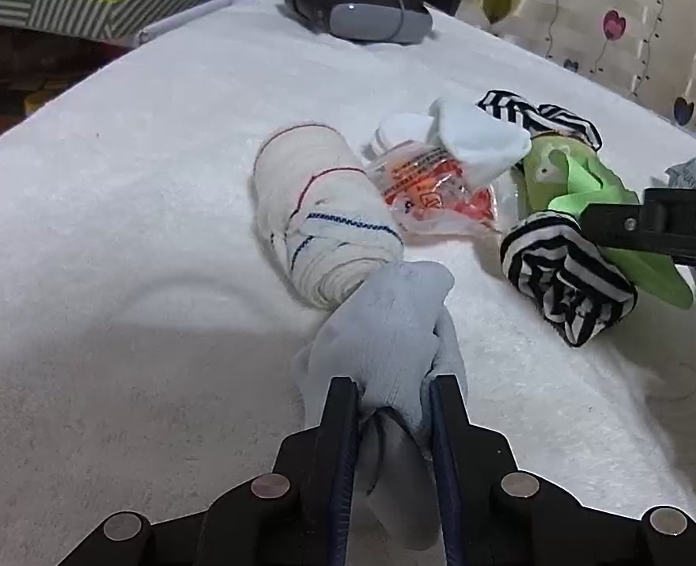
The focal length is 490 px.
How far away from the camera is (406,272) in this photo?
0.151 metres

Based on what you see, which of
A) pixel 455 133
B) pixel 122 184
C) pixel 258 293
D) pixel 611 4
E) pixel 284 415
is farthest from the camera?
pixel 611 4

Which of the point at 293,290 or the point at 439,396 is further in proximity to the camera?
the point at 293,290

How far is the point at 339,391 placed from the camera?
0.113m

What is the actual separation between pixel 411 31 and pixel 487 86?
0.094 meters

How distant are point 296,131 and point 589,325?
15.1 centimetres

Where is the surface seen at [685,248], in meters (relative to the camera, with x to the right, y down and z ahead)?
(0.108, -0.010, 0.129)

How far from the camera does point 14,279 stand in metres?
0.161

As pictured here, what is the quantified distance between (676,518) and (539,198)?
0.725ft

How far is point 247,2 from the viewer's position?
0.434m

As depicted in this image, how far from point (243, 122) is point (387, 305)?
178mm

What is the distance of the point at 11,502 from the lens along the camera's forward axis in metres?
0.109

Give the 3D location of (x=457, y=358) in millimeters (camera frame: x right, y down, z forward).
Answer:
(32, 22, 139)

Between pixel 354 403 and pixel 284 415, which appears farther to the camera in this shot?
pixel 284 415

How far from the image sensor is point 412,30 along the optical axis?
1.385 feet

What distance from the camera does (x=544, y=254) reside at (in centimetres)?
19.9

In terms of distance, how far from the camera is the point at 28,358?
0.465ft

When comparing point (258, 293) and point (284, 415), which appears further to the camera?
point (258, 293)

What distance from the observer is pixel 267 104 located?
0.952 feet

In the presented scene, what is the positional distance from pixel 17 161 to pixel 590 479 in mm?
299

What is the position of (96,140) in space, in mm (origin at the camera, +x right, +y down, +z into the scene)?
(-136, -74, 229)

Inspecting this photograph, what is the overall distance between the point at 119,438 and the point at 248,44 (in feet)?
1.054

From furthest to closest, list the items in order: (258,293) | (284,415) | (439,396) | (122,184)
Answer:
(122,184) → (258,293) → (284,415) → (439,396)
